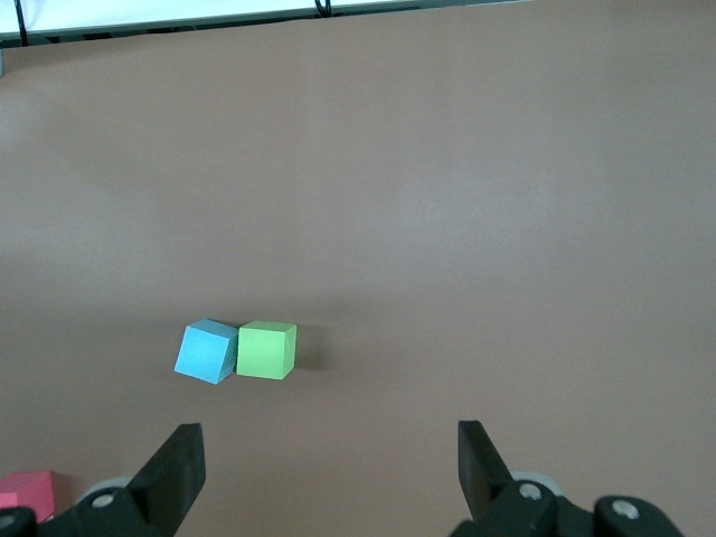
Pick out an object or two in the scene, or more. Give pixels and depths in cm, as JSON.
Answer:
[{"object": "blue cube", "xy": [205, 351], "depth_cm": 54.2}]

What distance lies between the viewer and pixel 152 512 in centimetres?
11.3

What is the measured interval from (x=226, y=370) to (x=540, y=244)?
446 millimetres

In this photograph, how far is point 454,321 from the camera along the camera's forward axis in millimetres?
582

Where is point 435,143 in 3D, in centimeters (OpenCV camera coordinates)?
(10.0, -16.9, 57.7)

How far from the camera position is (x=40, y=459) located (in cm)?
62.2

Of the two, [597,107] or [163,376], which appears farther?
[163,376]

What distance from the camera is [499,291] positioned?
57.8cm

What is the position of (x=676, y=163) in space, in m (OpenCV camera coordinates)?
(0.412, -0.139, 0.559)

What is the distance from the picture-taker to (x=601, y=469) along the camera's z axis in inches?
22.72

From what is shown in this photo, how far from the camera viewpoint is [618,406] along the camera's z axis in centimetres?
57.3

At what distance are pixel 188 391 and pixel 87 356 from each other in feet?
0.509

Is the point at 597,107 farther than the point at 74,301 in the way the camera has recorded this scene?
No

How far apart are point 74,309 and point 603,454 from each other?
0.760 meters

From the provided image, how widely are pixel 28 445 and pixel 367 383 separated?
0.502 meters

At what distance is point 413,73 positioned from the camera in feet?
1.887

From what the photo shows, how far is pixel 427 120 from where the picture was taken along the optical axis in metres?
0.576
